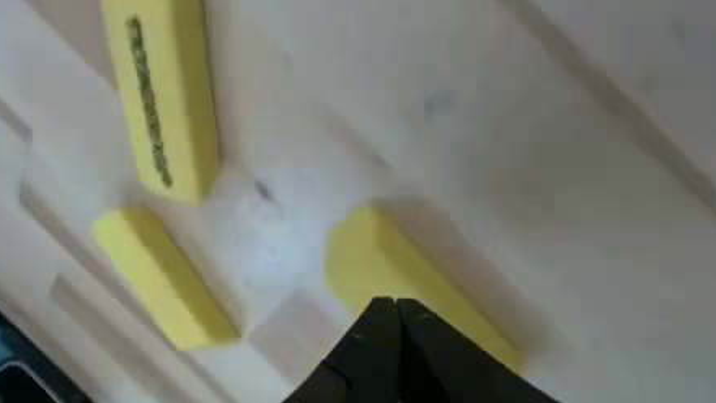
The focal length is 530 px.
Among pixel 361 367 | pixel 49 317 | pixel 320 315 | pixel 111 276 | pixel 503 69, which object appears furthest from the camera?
pixel 49 317

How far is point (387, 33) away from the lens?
4.17 inches

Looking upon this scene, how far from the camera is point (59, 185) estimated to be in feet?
0.610

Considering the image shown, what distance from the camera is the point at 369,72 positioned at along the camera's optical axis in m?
0.111

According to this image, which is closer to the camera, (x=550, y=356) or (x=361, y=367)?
(x=361, y=367)

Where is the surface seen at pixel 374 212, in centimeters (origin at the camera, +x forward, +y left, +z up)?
(12.6, -0.4, -0.3)

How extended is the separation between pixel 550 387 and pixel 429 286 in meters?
0.039

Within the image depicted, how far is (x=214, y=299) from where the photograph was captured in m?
0.174

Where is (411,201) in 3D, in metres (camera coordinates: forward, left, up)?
(0.121, -0.012, 0.000)

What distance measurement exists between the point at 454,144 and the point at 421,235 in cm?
2.5

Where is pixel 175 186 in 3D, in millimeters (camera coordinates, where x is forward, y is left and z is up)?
(139, 48, 4)

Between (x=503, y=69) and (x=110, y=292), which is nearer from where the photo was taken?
(x=503, y=69)

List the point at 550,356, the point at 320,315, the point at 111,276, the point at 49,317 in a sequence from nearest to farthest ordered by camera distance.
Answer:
1. the point at 550,356
2. the point at 320,315
3. the point at 111,276
4. the point at 49,317

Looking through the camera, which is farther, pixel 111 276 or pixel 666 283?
pixel 111 276

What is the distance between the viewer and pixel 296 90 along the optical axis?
0.122 m

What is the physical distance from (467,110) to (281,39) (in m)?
0.044

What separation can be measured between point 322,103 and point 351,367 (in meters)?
0.066

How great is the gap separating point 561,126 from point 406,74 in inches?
1.23

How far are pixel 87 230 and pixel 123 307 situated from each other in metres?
0.035

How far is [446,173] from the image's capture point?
0.374 feet

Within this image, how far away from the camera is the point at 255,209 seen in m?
0.145

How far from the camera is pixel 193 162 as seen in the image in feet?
0.437

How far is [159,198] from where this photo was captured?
0.163m
